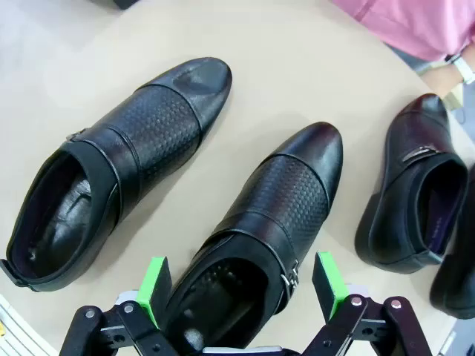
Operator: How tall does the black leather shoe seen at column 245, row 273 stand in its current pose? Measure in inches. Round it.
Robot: Approximately 4 inches.
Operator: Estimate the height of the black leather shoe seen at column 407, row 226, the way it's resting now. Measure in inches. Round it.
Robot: Approximately 4 inches.
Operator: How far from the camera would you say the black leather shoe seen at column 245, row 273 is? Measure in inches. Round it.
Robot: Approximately 7 inches.
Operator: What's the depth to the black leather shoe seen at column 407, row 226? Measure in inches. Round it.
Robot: Approximately 8 inches.
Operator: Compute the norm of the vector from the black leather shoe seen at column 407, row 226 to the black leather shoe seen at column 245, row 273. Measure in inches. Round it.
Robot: Approximately 6 inches.
